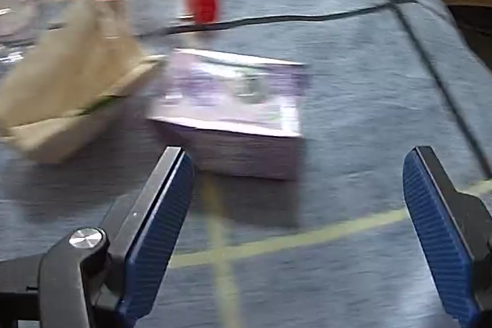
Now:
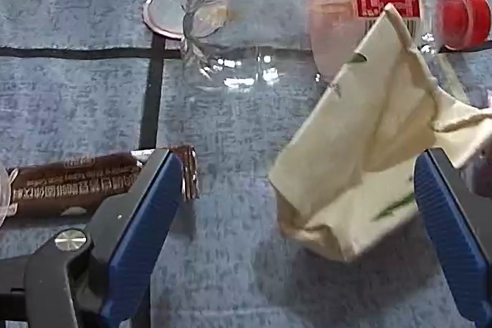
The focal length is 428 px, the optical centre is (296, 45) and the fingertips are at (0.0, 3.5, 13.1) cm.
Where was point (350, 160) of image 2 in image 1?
[51, 95]
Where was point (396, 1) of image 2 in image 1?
out of view
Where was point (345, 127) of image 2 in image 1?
[41, 70]
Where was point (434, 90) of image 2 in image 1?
[115, 47]
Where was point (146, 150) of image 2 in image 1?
out of view
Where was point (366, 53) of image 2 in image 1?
[62, 22]
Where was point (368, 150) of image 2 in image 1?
[72, 92]
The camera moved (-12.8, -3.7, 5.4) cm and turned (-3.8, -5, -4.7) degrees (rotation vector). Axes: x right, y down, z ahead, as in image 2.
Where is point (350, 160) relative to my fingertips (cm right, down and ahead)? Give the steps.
In image 1: (51, 95)
Lens distortion: too large to triangulate
Depth by eye ≈ 13.7 cm
Right of the camera = (x - centre x) * depth / focal length = (350 - 296) * 13.7 / 428 = 1.7 cm
Down from the camera = (y - centre y) * depth / focal length = (160 - 45) * 13.7 / 428 = 3.7 cm
Offset = (right, down, depth) - fingertips = (1.7, 3.7, 13.7) - (0.0, 3.5, 13.1) = (1.7, 0.2, 0.6) cm
If I closed now, would that point be between the fingertips? maybe
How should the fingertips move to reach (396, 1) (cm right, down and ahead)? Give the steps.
In image 1: out of view, so can't triangulate
Depth by eye ≈ 17.5 cm
Right of the camera = (x - centre x) * depth / focal length = (396 - 296) * 17.5 / 428 = 4.1 cm
Down from the camera = (y - centre y) * depth / focal length = (1 - 45) * 17.5 / 428 = -1.8 cm
Offset = (right, down, depth) - fingertips = (4.1, -1.8, 17.5) - (0.0, 3.5, 13.1) = (4.1, -5.3, 4.4) cm
If I closed now, would that point be between the fingertips? no
